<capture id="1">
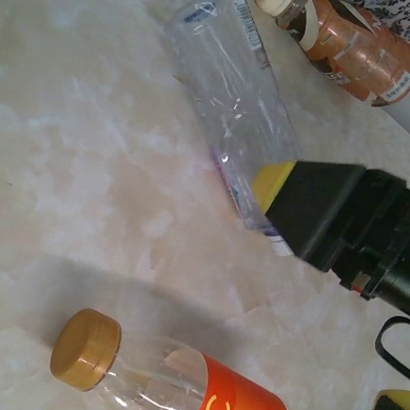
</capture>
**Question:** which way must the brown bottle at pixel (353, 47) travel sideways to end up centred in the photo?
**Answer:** left

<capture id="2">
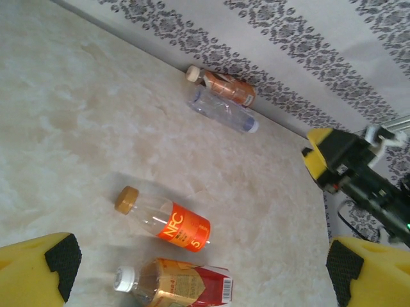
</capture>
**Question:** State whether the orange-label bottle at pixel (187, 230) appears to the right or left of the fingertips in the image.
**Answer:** left

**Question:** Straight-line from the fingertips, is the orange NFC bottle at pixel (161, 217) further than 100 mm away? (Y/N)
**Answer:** Y.

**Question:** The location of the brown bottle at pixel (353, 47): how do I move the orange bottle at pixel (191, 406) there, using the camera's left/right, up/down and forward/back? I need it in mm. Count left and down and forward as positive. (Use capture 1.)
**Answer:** (-145, -256, +122)

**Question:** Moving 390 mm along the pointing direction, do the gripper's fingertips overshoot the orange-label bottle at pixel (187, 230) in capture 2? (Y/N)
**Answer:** Y.

